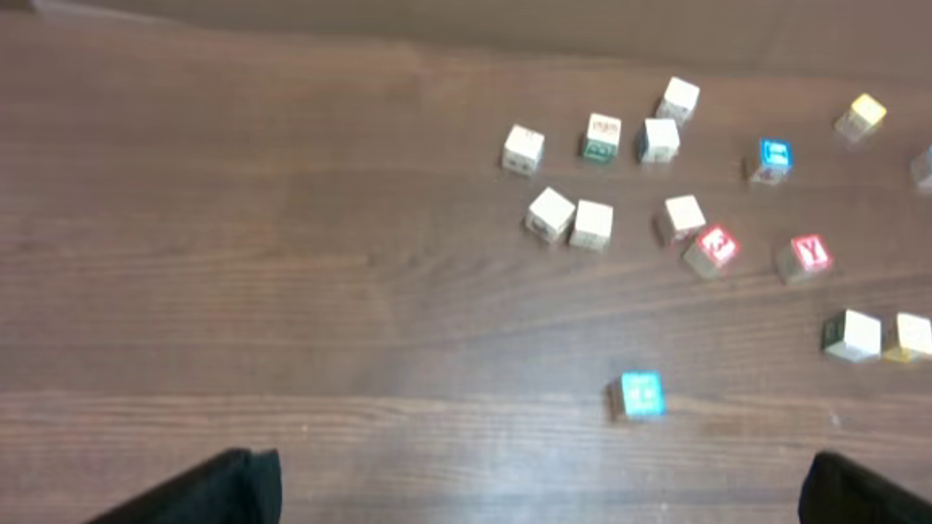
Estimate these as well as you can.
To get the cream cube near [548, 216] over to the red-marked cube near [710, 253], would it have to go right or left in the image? Right.
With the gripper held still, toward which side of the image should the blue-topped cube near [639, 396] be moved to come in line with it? Left.
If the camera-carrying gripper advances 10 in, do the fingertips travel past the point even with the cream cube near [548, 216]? No.
